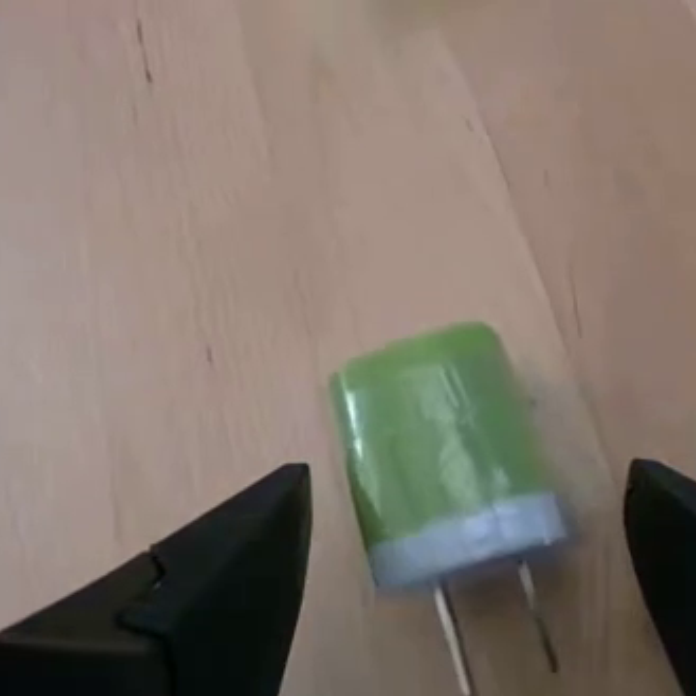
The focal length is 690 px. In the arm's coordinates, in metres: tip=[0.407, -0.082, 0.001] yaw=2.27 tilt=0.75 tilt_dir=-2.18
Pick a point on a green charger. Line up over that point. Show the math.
Green charger: at (436, 477)
Going straight down, the gripper lands at: (477, 492)
Error right in the picture ~ -0.003 m
Error up in the picture ~ -0.001 m
Picture right, in the arm's axes = (cos(yaw), sin(yaw)) = (cos(2.27), sin(2.27)) = (-0.644, 0.765)
Picture up, in the arm's axes = (-sin(yaw), cos(yaw)) = (-0.765, -0.644)
Move = error right * picture right + error up * picture up = -0.003 * (-0.644, 0.765) + (-0.001) * (-0.765, -0.644) = (0.003, -0.002) m
Goal = tip + move = (0.407, -0.082) + (0.003, -0.002) = (0.410, -0.084) m
Distance to move = sqrt(0.003**2 + (-0.002)**2) = 0.004 m
Lined up before moving (within 0.02 m)? 0.004 < 0.02, so yes
